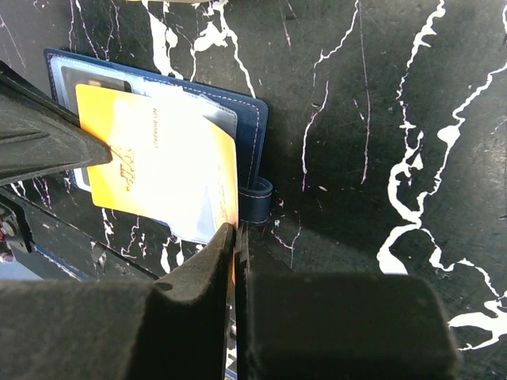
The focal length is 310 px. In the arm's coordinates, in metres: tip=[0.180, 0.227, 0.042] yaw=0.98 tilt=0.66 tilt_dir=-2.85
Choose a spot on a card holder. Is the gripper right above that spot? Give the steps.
Card holder: at (66, 65)
Where the gripper would land: (250, 215)
Offset right in the picture ≈ -0.132 m
Offset up in the picture ≈ 0.064 m
Picture right, in the arm's axes = (cos(yaw), sin(yaw)) = (cos(0.98), sin(0.98)) = (0.557, 0.830)
Picture up, in the arm's axes = (-sin(yaw), cos(yaw)) = (-0.830, 0.557)
Move = offset right * picture right + offset up * picture up = -0.132 * (0.557, 0.830) + 0.064 * (-0.830, 0.557) = (-0.127, -0.074) m
Target = tip + move = (0.180, 0.227) + (-0.127, -0.074) = (0.053, 0.153) m
Length of the move = sqrt((-0.127)^2 + (-0.074)^2) = 0.147 m
Lined up (within 0.02 m)? 0.147 >= 0.02, so no
